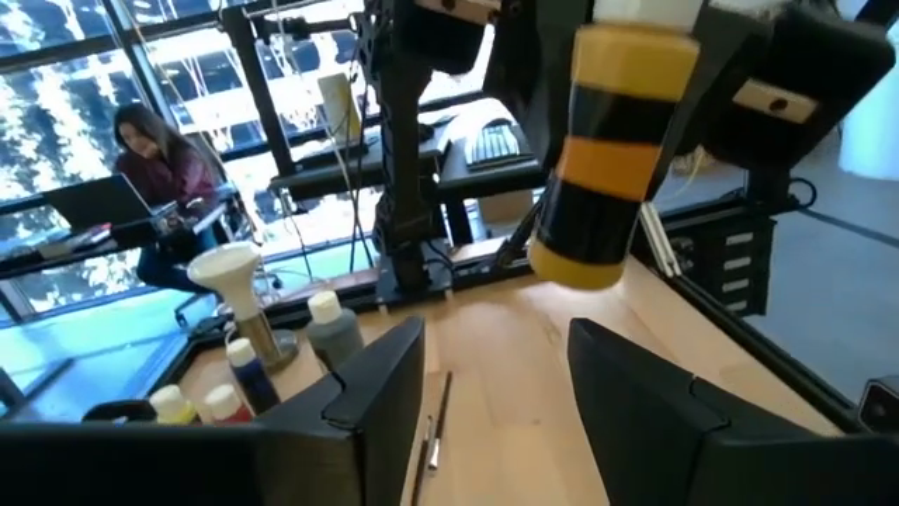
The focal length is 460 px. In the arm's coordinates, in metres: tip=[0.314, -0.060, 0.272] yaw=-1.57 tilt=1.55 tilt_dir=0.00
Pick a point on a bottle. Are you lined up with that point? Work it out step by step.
Bottle: pixel (337, 338)
Going straight down, the gripper lands: below the picture
Gap right in the picture ≈ -0.149 m
Gap up in the picture ≈ 0.280 m
Picture right, in the arm's axes = (cos(yaw), sin(yaw)) = (cos(-1.57), sin(-1.57)) = (0.001, -1.000)
Picture up, in the arm's axes = (-sin(yaw), cos(yaw)) = (1.000, 0.001)
Move = gap right * picture right + gap up * picture up = -0.149 * (0.001, -1.000) + 0.280 * (1.000, 0.001) = (0.280, 0.149) m
Goal = tip + move = (0.314, -0.060) + (0.280, 0.149) = (0.594, 0.089) m
Length of the move = sqrt(0.280^2 + 0.149^2) = 0.317 m
Lined up (within 0.02 m)? 0.317 >= 0.02, so no
